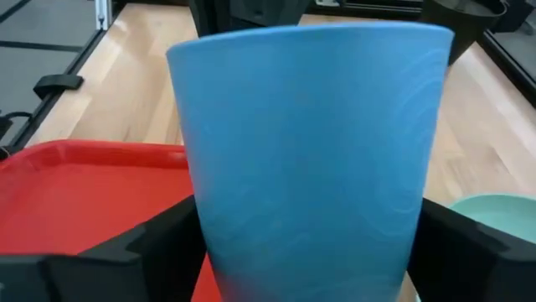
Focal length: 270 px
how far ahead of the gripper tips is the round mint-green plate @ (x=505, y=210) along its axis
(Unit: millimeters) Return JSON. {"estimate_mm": 141}
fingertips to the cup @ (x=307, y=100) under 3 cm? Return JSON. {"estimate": false}
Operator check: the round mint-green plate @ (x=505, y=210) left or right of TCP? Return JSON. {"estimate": "right"}
